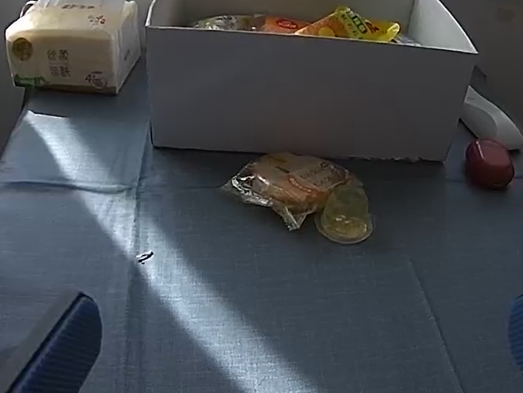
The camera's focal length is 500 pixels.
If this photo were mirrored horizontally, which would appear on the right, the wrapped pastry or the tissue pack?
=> The tissue pack
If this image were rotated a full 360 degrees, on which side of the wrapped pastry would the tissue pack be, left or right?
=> Left
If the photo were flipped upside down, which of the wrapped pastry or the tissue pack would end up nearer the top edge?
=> The wrapped pastry
